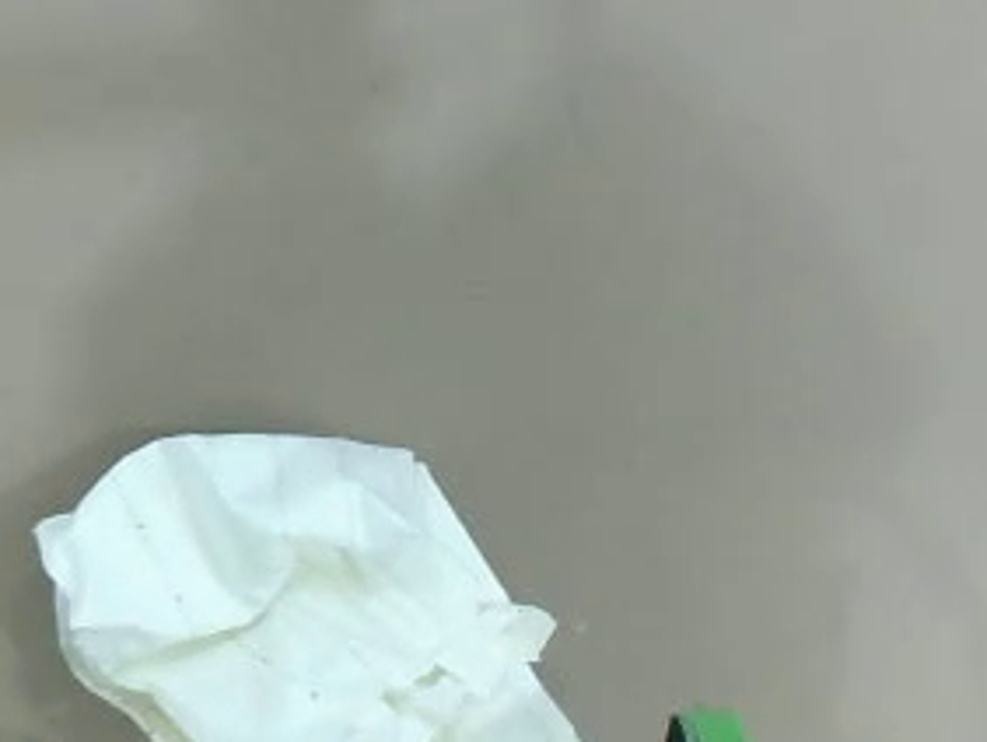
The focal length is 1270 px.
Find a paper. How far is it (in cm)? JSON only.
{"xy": [278, 603], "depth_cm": 13.4}
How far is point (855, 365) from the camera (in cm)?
15.9
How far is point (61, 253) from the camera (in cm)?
15.2
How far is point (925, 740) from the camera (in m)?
0.17
